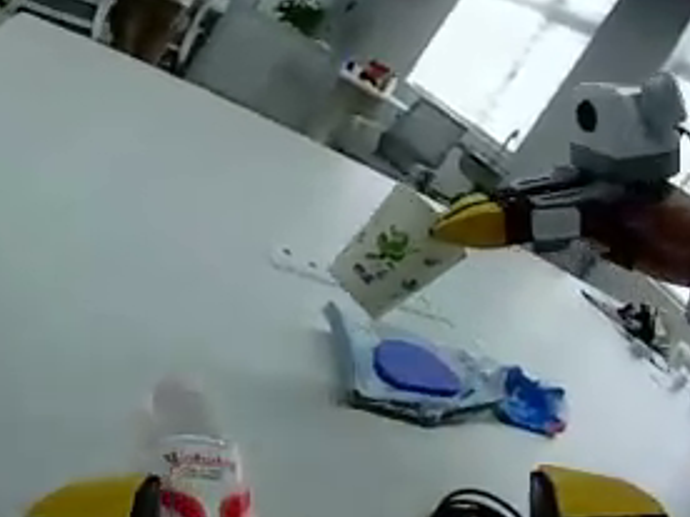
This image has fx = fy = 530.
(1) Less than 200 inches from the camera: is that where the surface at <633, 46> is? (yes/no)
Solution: Yes
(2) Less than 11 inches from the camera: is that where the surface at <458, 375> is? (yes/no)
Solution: No
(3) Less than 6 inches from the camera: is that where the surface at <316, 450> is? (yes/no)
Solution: No
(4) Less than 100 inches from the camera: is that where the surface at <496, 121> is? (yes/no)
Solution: No
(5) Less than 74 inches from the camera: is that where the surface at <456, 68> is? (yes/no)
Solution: No
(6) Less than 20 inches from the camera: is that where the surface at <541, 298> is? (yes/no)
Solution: No
